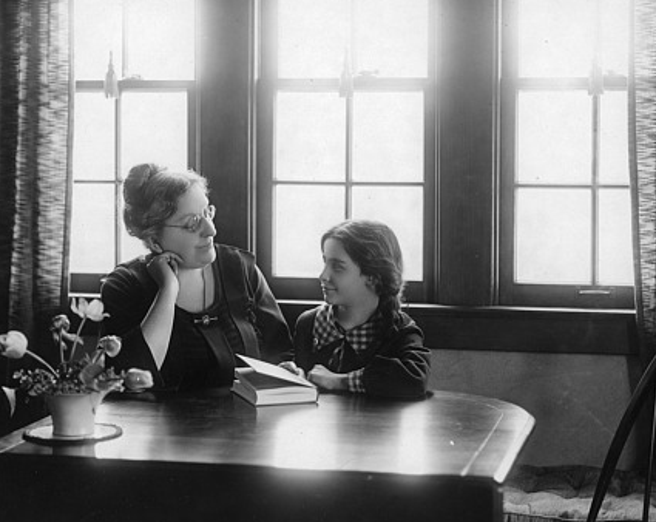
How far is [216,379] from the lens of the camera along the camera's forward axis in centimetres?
297

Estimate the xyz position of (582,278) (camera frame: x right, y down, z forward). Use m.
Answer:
(0.80, 0.06, 3.36)

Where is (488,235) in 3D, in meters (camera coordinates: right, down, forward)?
(0.50, -0.08, 3.34)

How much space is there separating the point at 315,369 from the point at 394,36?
47.3 inches

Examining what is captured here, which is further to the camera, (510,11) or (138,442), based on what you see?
(510,11)

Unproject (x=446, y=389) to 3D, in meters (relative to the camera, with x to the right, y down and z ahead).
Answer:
(0.37, 0.40, 3.33)

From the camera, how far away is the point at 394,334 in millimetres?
2879

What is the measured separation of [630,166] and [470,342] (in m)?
0.72

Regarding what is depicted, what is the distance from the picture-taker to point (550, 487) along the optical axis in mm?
2984

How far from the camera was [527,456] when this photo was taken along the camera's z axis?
3.35m

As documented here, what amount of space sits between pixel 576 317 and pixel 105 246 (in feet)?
5.15

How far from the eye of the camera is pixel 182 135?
3553 mm

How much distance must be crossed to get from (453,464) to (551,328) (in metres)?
1.31

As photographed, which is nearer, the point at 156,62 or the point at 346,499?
the point at 346,499

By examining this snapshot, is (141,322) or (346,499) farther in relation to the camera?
(141,322)

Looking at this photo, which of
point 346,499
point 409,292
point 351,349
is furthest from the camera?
point 409,292

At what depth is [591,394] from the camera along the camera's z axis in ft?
10.8

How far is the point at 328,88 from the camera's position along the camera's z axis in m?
3.49

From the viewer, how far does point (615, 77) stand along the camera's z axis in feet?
10.8

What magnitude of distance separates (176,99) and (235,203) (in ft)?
1.39

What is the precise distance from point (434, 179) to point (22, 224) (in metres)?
1.33

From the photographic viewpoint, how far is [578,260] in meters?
3.36

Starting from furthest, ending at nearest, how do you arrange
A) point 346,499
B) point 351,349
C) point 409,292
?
point 409,292
point 351,349
point 346,499
